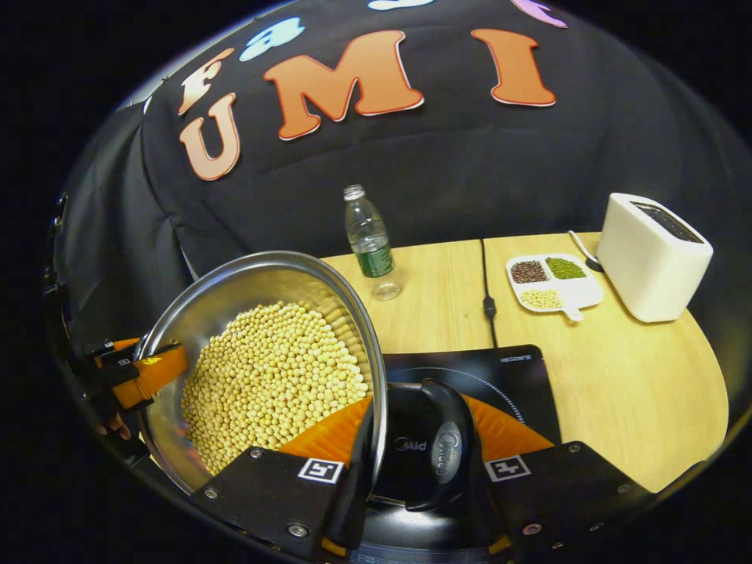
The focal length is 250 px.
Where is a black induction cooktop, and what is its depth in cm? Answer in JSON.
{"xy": [511, 376], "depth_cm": 23.6}
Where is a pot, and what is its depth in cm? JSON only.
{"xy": [245, 282], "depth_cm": 20.7}
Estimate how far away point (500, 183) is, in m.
0.524
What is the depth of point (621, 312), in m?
0.301
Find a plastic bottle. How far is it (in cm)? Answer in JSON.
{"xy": [370, 243], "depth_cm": 39.2}
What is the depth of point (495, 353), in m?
0.266
